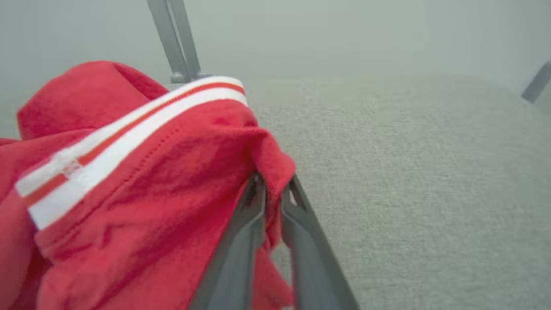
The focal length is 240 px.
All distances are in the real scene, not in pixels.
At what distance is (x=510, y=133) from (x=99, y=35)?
76.3 centimetres

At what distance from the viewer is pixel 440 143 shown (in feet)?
0.750

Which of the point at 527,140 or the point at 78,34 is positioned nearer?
the point at 527,140

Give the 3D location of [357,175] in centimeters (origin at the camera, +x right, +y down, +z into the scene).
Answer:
(6.5, 1.7, 19.9)

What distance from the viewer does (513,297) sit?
0.451ft

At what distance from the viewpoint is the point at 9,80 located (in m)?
0.604

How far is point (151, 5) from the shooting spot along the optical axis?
0.513 meters

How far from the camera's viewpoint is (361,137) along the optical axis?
23.2 cm

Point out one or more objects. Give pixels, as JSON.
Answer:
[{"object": "red cloth", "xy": [145, 176]}]

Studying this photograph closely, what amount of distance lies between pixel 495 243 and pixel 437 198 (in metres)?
0.042

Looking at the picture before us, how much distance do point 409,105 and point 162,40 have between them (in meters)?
0.555

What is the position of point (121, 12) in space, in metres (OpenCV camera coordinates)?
(-0.343, -0.318, 0.516)

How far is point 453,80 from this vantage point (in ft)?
1.062

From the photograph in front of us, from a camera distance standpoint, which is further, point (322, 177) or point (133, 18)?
point (133, 18)

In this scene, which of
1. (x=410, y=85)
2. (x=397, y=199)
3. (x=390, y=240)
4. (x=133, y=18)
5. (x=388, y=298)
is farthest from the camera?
(x=133, y=18)

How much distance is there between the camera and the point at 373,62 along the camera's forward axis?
63.1 centimetres

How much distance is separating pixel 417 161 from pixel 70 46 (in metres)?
0.761

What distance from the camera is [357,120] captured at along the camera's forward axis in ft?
0.830
